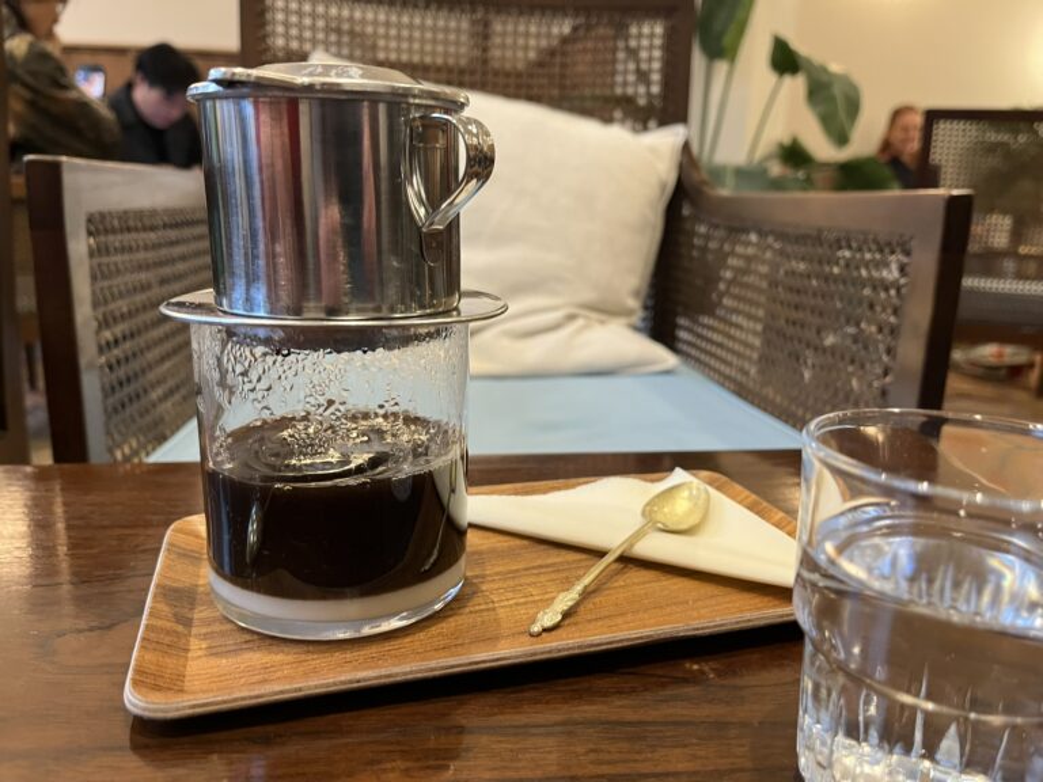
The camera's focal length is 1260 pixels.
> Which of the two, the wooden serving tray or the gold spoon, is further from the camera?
gold spoon
